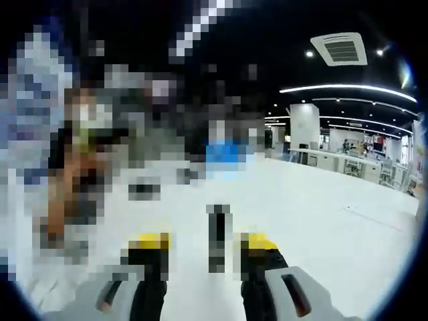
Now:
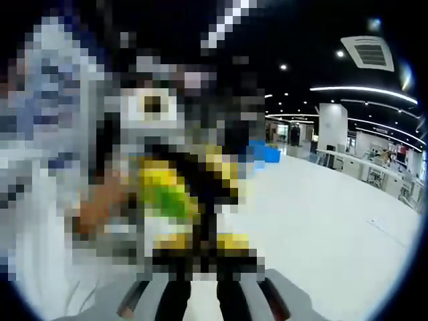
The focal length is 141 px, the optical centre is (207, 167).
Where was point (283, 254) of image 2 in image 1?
hidden
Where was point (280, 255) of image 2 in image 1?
hidden
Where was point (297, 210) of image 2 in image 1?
[257, 205]
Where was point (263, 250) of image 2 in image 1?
hidden
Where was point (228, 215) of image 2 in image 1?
[179, 215]
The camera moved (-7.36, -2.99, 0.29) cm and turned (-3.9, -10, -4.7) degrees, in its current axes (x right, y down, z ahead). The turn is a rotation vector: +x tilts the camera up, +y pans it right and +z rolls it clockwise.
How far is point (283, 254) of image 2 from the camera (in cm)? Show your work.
In image 1: hidden, so can't triangulate
Depth by eye ≈ 20.1 cm
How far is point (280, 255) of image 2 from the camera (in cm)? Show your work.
In image 1: hidden, so can't triangulate
Depth by eye ≈ 20.1 cm
